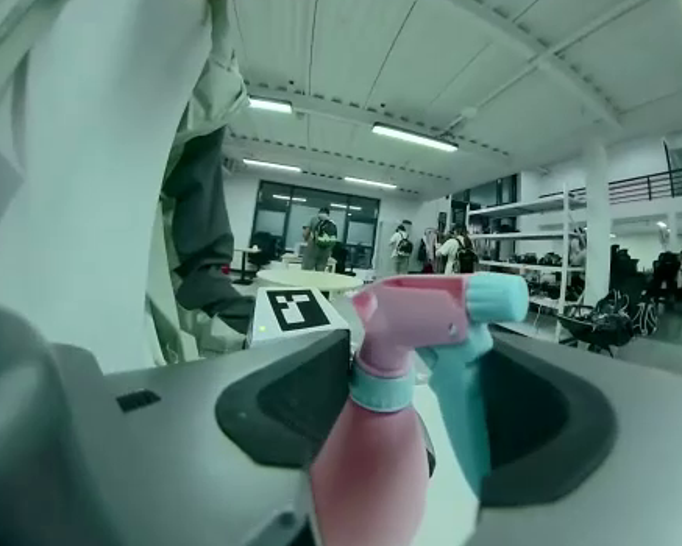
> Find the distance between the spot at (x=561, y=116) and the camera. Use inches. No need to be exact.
57 inches
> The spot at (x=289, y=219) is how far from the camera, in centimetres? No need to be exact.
510 centimetres
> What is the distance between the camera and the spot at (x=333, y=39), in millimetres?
1466 millimetres
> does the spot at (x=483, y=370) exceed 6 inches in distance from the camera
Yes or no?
no
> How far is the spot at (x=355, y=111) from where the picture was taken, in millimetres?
2524 millimetres
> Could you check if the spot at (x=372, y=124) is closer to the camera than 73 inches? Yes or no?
no
